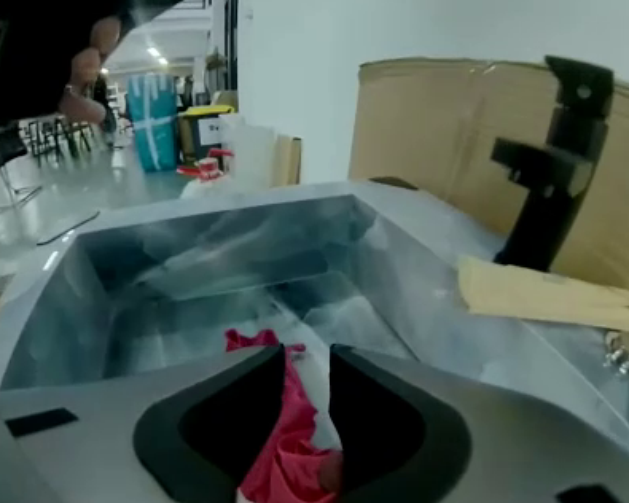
Could you estimate how far point (97, 249) is from the camera?
(A) 96 millimeters
(B) 210 millimeters
B

How long would a straight line from point (182, 277) to point (500, 234) be?
(A) 156 millimeters
(B) 250 millimeters
(C) 97 millimeters
(D) 401 millimeters
D

What's the camera depth reading for point (500, 234)?
(A) 259 millimeters
(B) 458 millimeters
A

Say the depth of point (152, 129).
(A) 1003 millimeters
(B) 1708 millimeters
B

Need depth of point (491, 376) from the camera.
(A) 19 millimeters
(B) 83 millimeters
(C) 173 millimeters
(D) 40 millimeters
C

Would point (418, 241) be more than 500 millimeters from the camera in this shot?
(A) No
(B) Yes
A

